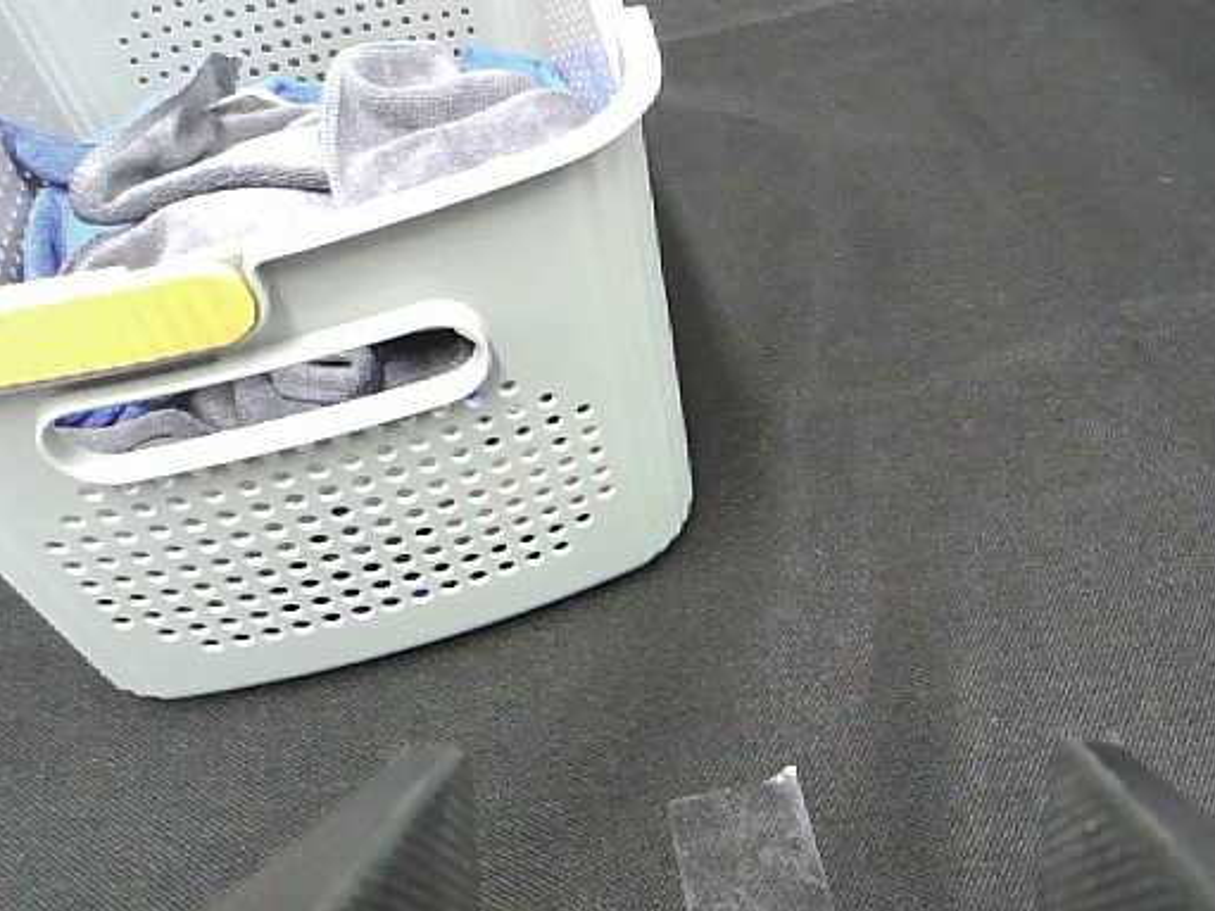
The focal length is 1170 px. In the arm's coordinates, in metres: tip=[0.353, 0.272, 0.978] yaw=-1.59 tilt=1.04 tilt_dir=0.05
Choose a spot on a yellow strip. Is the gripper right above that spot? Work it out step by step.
Yellow strip: at (117, 334)
Spot straight below the gripper: below the picture
Offset right in the picture: about -0.164 m
Offset up in the picture: about 0.168 m
Picture right, in the arm's axes = (cos(yaw), sin(yaw)) = (cos(-1.59), sin(-1.59)) = (-0.019, -1.000)
Picture up, in the arm's axes = (-sin(yaw), cos(yaw)) = (1.000, -0.019)
Move = offset right * picture right + offset up * picture up = -0.164 * (-0.019, -1.000) + 0.168 * (1.000, -0.019) = (0.171, 0.161) m
Target = tip + move = (0.353, 0.272) + (0.171, 0.161) = (0.524, 0.433) m
Distance to move = sqrt(0.171^2 + 0.161^2) = 0.235 m
Lined up (within 0.02 m)? 0.235 >= 0.02, so no
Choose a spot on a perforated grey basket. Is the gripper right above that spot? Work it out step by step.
Perforated grey basket: at (381, 510)
Spot straight below the gripper: below the picture
Offset right in the picture: about -0.134 m
Offset up in the picture: about 0.185 m
Picture right, in the arm's axes = (cos(yaw), sin(yaw)) = (cos(-1.59), sin(-1.59)) = (-0.019, -1.000)
Picture up, in the arm's axes = (-sin(yaw), cos(yaw)) = (1.000, -0.019)
Move = offset right * picture right + offset up * picture up = -0.134 * (-0.019, -1.000) + 0.185 * (1.000, -0.019) = (0.188, 0.130) m
Target = tip + move = (0.353, 0.272) + (0.188, 0.130) = (0.541, 0.402) m
Distance to move = sqrt(0.188^2 + 0.130^2) = 0.229 m
Lined up (within 0.02 m)? 0.229 >= 0.02, so no
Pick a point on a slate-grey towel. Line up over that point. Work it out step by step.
Slate-grey towel: at (381, 122)
Spot straight below the gripper: below the picture
Offset right in the picture: about -0.148 m
Offset up in the picture: about 0.336 m
Picture right, in the arm's axes = (cos(yaw), sin(yaw)) = (cos(-1.59), sin(-1.59)) = (-0.019, -1.000)
Picture up, in the arm's axes = (-sin(yaw), cos(yaw)) = (1.000, -0.019)
Move = offset right * picture right + offset up * picture up = -0.148 * (-0.019, -1.000) + 0.336 * (1.000, -0.019) = (0.339, 0.142) m
Target = tip + move = (0.353, 0.272) + (0.339, 0.142) = (0.692, 0.414) m
Distance to move = sqrt(0.339^2 + 0.142^2) = 0.368 m
Lined up already (within 0.02 m)? 0.368 >= 0.02, so no
